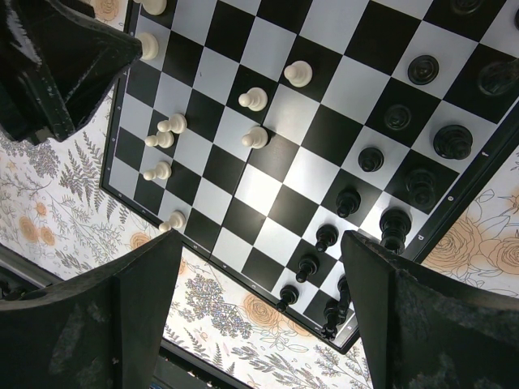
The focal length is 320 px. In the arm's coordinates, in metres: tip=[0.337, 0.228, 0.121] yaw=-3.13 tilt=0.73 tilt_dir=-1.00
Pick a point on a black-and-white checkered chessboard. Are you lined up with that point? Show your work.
Black-and-white checkered chessboard: at (256, 206)
Spot straight below the gripper: (315, 193)
Gap right in the picture ≈ -0.047 m
Gap up in the picture ≈ -0.015 m
Picture right, in the arm's axes = (cos(yaw), sin(yaw)) = (cos(-3.13), sin(-3.13)) = (-1.000, -0.012)
Picture up, in the arm's axes = (-sin(yaw), cos(yaw)) = (0.012, -1.000)
Move = gap right * picture right + gap up * picture up = -0.047 * (-1.000, -0.012) + (-0.015) * (0.012, -1.000) = (0.047, 0.016) m
New position = tip + move = (0.337, 0.228) + (0.047, 0.016) = (0.384, 0.244) m
Distance to move = sqrt(0.047^2 + 0.016^2) = 0.050 m
Lined up (within 0.02 m)? 0.050 >= 0.02, so no
